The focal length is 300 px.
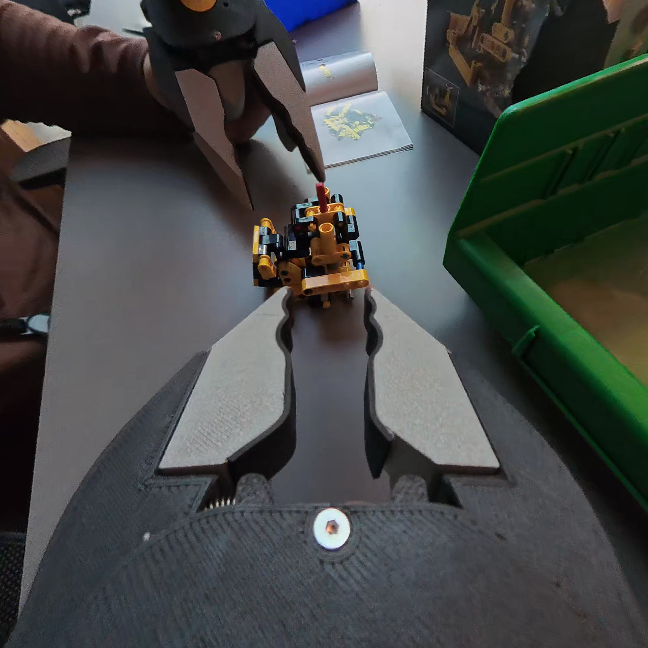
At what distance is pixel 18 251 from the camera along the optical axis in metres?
0.30

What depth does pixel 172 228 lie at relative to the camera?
27.2 cm

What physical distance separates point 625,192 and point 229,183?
0.846 feet

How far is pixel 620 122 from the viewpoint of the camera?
137 millimetres

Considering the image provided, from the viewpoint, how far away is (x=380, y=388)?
82 mm

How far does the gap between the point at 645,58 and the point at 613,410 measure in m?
0.14

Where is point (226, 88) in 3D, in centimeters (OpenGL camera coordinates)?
(-8.0, 19.3, -24.9)

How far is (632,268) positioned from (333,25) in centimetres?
54.3

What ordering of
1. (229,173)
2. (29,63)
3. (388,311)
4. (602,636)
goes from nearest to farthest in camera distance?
(602,636), (388,311), (229,173), (29,63)

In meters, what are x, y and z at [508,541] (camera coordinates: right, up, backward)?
(0.029, -0.034, -0.048)

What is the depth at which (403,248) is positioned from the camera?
0.22m

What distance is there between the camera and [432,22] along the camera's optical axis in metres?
0.25

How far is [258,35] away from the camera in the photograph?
0.730ft

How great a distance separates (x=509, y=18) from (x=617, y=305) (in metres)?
0.19

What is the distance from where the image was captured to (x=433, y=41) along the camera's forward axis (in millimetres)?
254

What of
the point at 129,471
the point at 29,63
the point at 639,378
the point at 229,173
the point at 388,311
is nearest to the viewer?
the point at 129,471

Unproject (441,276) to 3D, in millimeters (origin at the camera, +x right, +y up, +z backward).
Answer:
(80, 32, -204)

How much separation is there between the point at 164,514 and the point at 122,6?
1094 mm

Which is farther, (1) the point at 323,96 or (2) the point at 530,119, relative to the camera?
(1) the point at 323,96

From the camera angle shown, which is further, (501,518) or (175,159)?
(175,159)

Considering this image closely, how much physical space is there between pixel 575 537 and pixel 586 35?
0.24m

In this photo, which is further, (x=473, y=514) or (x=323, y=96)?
(x=323, y=96)

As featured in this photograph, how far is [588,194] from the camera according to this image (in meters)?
0.17
